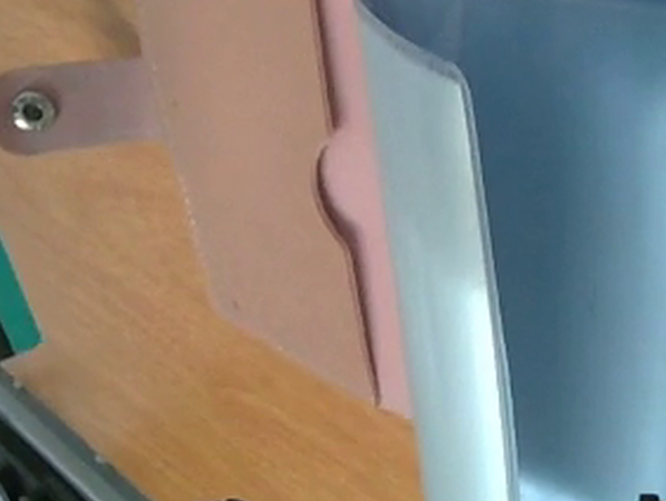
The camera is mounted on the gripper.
> How far back from the lens is the spot at (443, 448)? Answer in inches. A rough figure will do. Say it as you would aloud.
five inches
> The spot at (507, 271) is it farther from camera than the spot at (22, 426)? Write 1 for yes and 0 for no.
0
> Can you measure the spot at (22, 426) to the spot at (104, 455)? Answer in inches. A rough figure will do. Say it as you would aloud.
four inches
> Can you estimate how far the spot at (483, 132) is from the spot at (443, 448)? Answer in inches. A rough figure will do. Say it as you would aloud.
two inches
